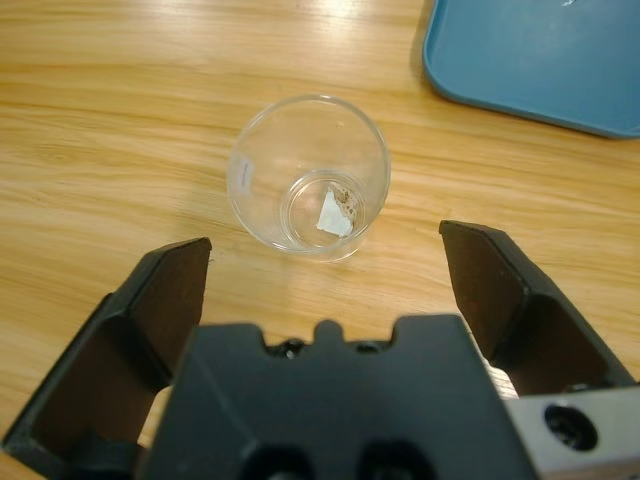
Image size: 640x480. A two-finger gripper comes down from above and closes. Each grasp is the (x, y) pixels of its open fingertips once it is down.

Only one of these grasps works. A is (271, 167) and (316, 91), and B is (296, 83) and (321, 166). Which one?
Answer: B

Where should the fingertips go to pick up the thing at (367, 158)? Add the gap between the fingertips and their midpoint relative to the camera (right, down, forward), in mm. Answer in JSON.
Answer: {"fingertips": [[243, 256], [300, 221]], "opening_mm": 39, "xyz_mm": [-31, -12, 168]}

